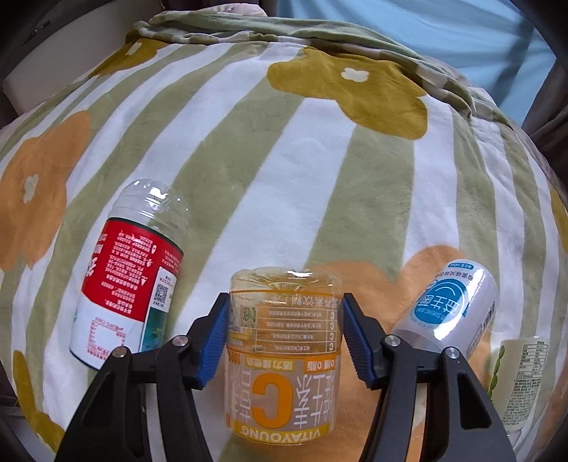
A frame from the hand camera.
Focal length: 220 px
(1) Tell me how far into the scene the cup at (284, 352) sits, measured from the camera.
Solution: Looks like 8.5 cm.
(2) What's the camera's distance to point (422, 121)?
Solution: That's 22.1 cm.
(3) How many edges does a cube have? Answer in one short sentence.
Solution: A cube has twelve edges.
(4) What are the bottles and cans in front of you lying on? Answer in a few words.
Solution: A striped, flowered cloth
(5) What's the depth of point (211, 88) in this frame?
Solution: That's 23.3 cm.
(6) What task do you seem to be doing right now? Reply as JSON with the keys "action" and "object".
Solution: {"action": "grasping", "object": "bottle with an orange label"}
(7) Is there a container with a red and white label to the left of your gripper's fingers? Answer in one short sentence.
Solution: Yes, a container with a red and white label is on the left.
